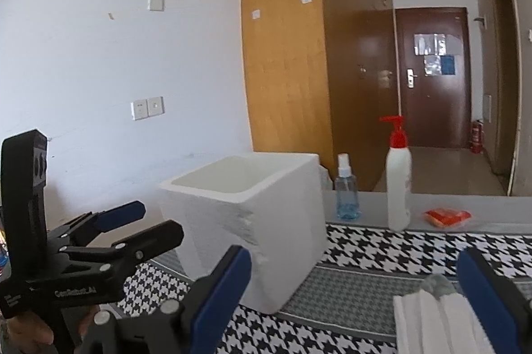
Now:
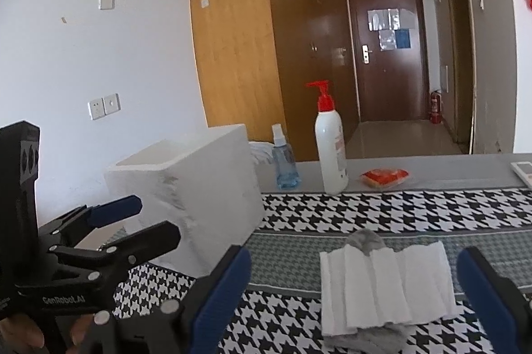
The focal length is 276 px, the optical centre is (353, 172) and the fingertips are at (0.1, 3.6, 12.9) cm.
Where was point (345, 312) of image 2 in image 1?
out of view
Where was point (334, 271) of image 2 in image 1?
[410, 316]
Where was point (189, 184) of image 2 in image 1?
[262, 218]
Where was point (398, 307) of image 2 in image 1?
[471, 353]
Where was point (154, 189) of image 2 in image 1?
[223, 220]
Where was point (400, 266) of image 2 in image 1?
[469, 312]
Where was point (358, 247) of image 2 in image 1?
[430, 292]
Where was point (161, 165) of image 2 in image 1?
[235, 196]
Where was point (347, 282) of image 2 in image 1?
[424, 328]
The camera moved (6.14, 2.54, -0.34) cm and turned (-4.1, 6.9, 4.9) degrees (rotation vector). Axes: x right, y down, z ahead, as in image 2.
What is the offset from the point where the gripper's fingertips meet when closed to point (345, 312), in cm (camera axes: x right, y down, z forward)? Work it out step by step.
In image 1: out of view, so can't triangulate
Depth ≈ 23.5 cm
Right of the camera ≈ -0.7 cm
Down from the camera ≈ 13.1 cm
Offset = (right, down, depth) − fingertips = (-0.7, 13.1, 23.5) − (0.1, 3.6, 12.9) = (-0.8, 9.5, 10.6) cm
If I closed now, would that point be between the fingertips? no
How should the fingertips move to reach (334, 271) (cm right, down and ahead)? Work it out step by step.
In image 1: (410, 316)
Lens distortion: too large to triangulate
Depth ≈ 28.5 cm
Right of the camera ≈ -2.0 cm
Down from the camera ≈ 10.8 cm
Offset = (right, down, depth) − fingertips = (-2.0, 10.8, 28.5) − (0.1, 3.6, 12.9) = (-2.1, 7.2, 15.6) cm
If I closed now, would that point be between the fingertips? no
